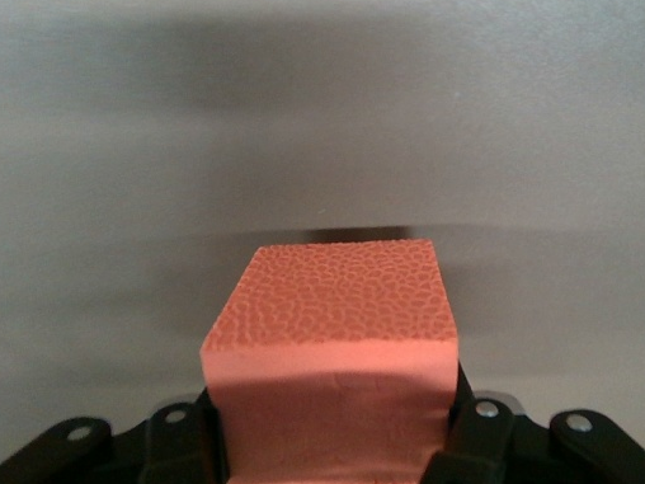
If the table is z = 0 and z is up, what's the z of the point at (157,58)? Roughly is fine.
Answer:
0 mm
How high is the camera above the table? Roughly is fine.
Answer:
169 mm
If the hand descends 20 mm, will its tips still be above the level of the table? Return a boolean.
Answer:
true
